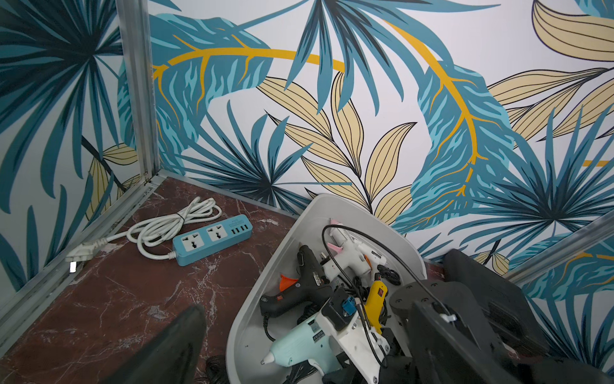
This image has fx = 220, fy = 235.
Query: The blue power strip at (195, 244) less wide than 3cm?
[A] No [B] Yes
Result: A
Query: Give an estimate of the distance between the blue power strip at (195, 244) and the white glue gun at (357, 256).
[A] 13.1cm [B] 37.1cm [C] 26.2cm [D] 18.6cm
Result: B
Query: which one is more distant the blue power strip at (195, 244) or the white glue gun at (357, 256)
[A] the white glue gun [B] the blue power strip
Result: A
